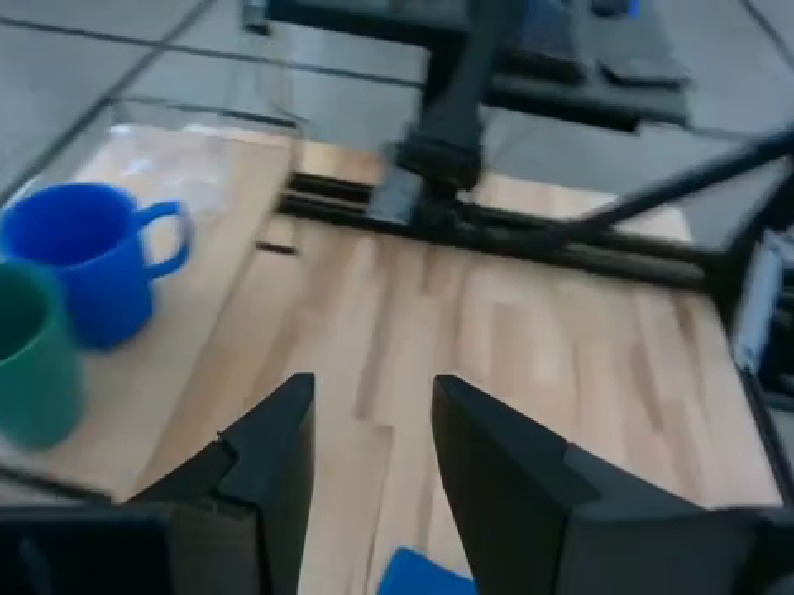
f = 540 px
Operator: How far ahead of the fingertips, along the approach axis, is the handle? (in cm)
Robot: 27.5cm from the fingertips.
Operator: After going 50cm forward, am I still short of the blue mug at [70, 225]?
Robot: no
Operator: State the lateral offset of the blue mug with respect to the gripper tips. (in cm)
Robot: That's 19.1cm left.
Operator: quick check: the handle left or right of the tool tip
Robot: That's left.
